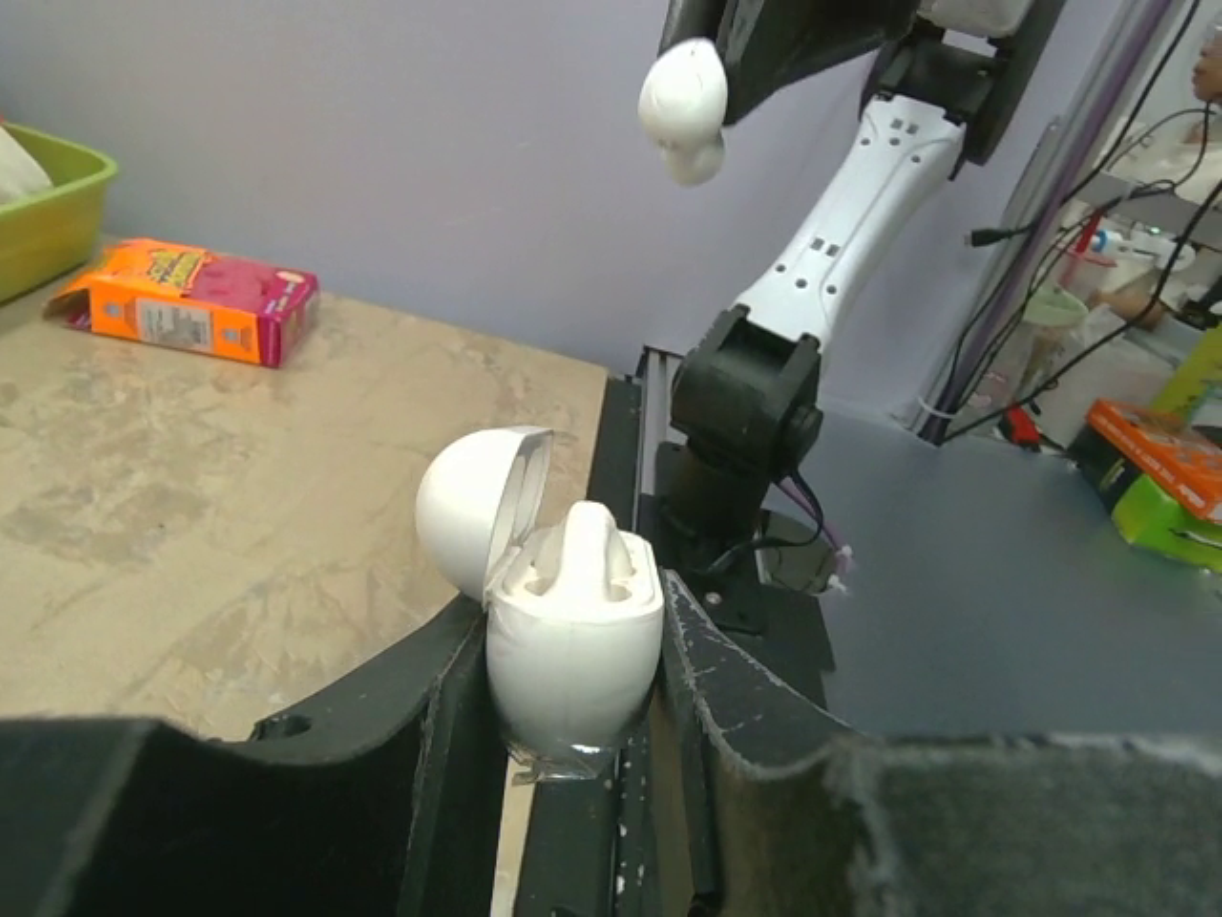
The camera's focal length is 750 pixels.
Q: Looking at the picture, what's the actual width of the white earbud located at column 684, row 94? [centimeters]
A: 1.6
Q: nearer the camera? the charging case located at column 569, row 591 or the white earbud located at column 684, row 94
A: charging case
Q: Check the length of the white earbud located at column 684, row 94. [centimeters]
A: 2.5
